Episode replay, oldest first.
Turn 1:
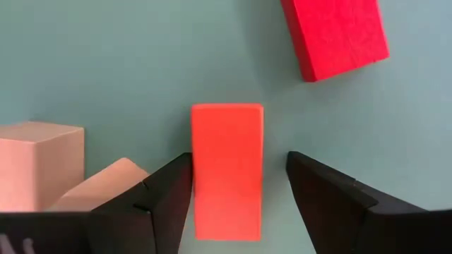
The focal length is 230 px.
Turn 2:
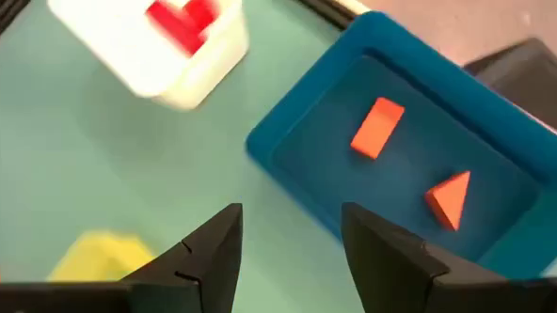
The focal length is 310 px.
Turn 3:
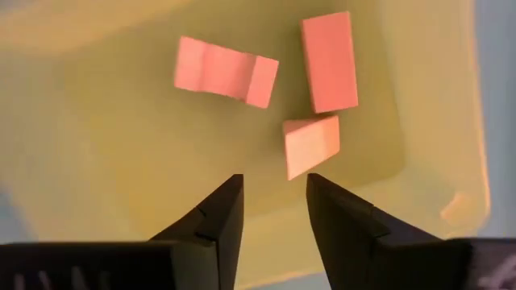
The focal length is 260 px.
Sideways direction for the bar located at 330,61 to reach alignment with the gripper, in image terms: left.
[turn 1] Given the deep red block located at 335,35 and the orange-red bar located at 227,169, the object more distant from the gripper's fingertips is the deep red block.
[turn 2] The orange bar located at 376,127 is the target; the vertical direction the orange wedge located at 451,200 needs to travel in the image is up.
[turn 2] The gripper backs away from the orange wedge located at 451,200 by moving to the left.
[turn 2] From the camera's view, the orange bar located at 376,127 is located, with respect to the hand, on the right.
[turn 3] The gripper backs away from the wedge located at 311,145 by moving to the left.
